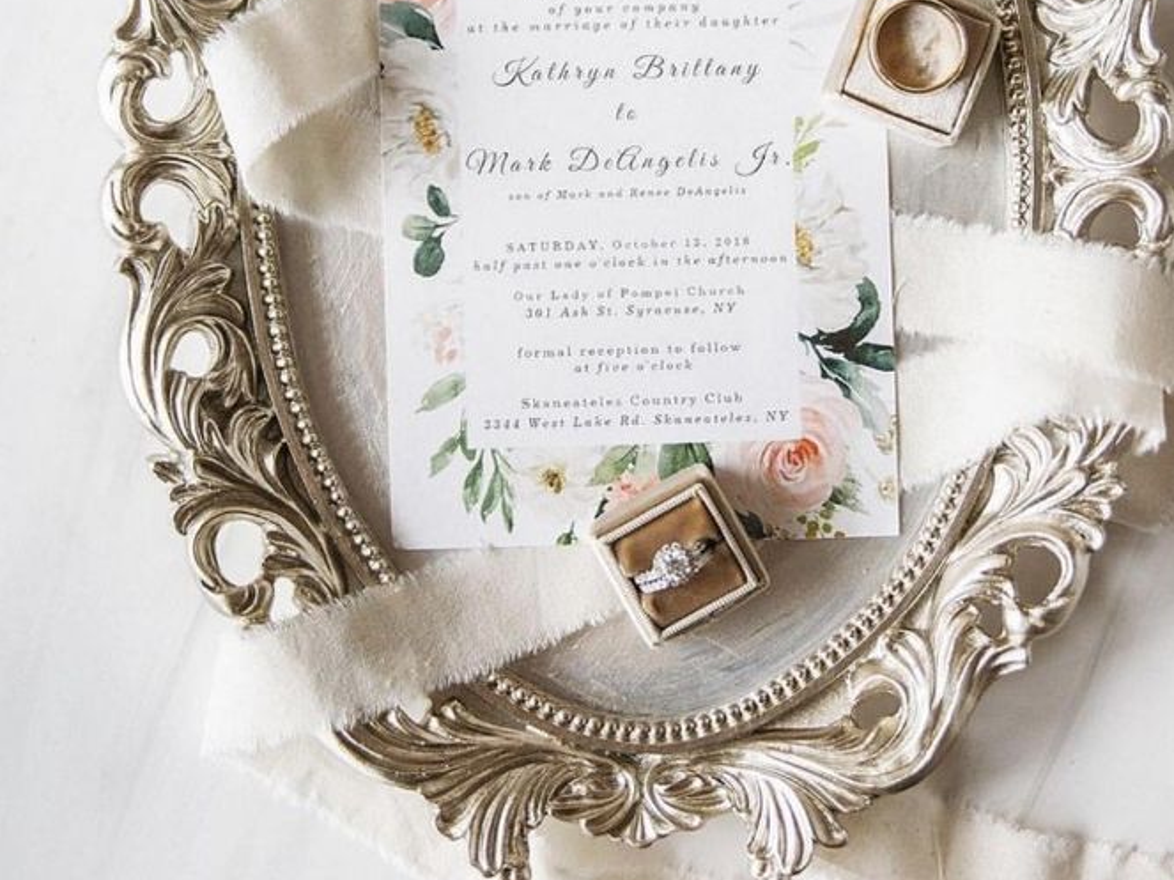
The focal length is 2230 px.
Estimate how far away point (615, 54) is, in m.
0.545
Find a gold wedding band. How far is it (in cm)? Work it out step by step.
Location: (919, 46)
Edge pixels: (870, 54), (967, 39)
Apparent size = √((967 − 870)² + (54 − 39)²) = 98 px
Physical size ≈ 2.4 cm
Depth = focal length × physical size ÷ apparent size = 2230 × 2.4 ÷ 98 = 54.6 cm
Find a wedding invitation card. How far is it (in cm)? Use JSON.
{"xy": [631, 183], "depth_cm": 54.5}
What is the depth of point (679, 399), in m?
0.543
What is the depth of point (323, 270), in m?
0.543
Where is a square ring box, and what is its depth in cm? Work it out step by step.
Location: (679, 555)
Edge pixels: (656, 484), (702, 622)
Apparent size = √((702 − 656)² + (622 − 484)²) = 145 px
Physical size ≈ 3.5 cm
Depth = focal length × physical size ÷ apparent size = 2230 × 3.5 ÷ 145 = 53.8 cm
